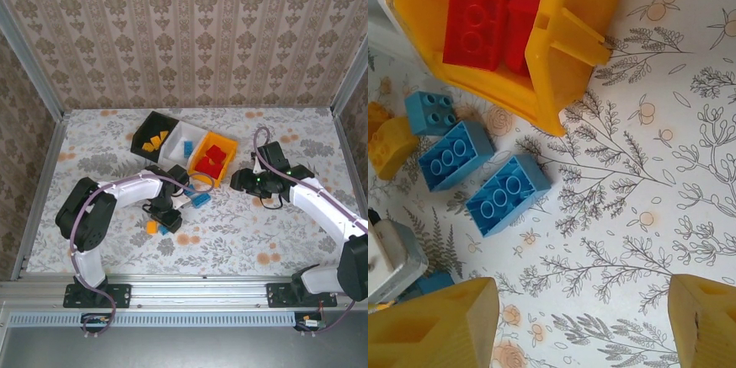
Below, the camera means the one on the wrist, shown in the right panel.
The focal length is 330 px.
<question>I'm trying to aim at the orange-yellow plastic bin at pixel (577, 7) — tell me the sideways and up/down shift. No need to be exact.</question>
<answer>0 in left, then 3 in up</answer>
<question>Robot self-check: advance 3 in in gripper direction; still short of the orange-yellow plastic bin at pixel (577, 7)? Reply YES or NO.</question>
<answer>YES</answer>
